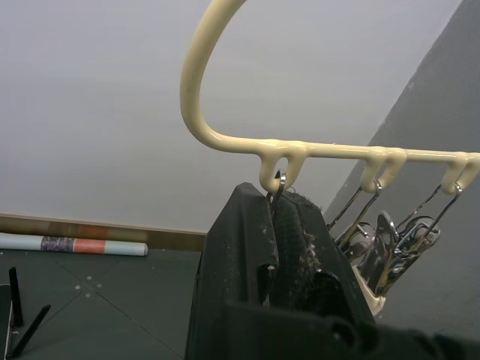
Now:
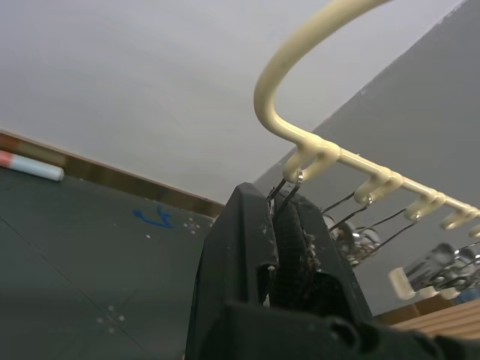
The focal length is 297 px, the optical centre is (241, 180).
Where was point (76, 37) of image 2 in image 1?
[132, 129]
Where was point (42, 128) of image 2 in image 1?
[122, 212]
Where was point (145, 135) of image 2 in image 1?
[208, 194]
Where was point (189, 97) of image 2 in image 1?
hidden
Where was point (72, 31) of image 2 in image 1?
[127, 126]
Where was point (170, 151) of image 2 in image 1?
hidden
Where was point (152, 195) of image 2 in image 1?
hidden
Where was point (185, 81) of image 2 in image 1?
[229, 136]
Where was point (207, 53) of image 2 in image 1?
[241, 106]
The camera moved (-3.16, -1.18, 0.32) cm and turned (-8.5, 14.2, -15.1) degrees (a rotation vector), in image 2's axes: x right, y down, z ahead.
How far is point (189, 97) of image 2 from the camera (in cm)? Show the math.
In image 1: hidden, so can't triangulate
Depth ~ 72.0 cm
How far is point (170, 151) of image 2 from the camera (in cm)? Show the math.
In image 1: hidden, so can't triangulate
Depth ~ 84.7 cm
